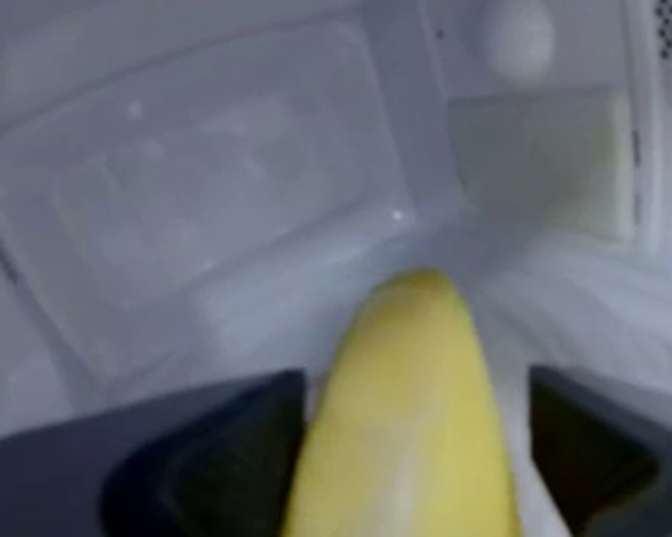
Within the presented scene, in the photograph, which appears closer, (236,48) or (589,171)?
(589,171)

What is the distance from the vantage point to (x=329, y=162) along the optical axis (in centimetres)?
24.9

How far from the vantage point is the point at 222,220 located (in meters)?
0.241

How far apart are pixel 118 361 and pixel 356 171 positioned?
0.226 m

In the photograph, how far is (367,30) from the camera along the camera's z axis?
0.204 m

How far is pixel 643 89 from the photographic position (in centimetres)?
7.3

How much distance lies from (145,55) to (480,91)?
186mm

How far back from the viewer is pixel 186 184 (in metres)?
0.222

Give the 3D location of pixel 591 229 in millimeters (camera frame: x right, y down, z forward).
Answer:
(113, -14, 125)

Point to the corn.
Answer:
[403, 531]

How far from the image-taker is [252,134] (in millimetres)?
222

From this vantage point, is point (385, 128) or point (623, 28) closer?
point (623, 28)

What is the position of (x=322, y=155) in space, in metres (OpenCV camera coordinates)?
(-0.012, -0.083, 0.245)

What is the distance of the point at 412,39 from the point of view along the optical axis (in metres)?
0.171

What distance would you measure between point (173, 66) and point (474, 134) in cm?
18.3

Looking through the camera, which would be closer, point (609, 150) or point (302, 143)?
point (609, 150)

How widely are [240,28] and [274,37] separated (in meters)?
0.025

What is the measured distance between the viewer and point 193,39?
6.63 inches
